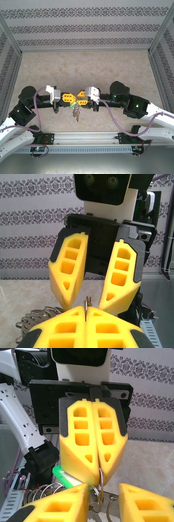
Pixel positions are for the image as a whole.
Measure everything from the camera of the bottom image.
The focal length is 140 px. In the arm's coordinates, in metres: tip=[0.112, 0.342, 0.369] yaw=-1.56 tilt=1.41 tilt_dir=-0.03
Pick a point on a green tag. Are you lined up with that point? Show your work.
Green tag: at (64, 476)
Spot straight below the gripper: (104, 490)
Offset right in the picture ≈ -0.029 m
Offset up in the picture ≈ 0.015 m
Picture right, in the arm's axes = (cos(yaw), sin(yaw)) = (cos(-1.56), sin(-1.56)) = (0.011, -1.000)
Picture up, in the arm's axes = (-sin(yaw), cos(yaw)) = (1.000, 0.011)
Move = offset right × picture right + offset up × picture up = -0.029 × (0.011, -1.000) + 0.015 × (1.000, 0.011) = (0.015, 0.029) m
Goal = tip + move = (0.112, 0.342) + (0.015, 0.029) = (0.127, 0.371) m
Length of the move = √(0.015² + 0.029²) = 0.033 m
Lined up (within 0.02 m)? 0.033 ≥ 0.02, so no
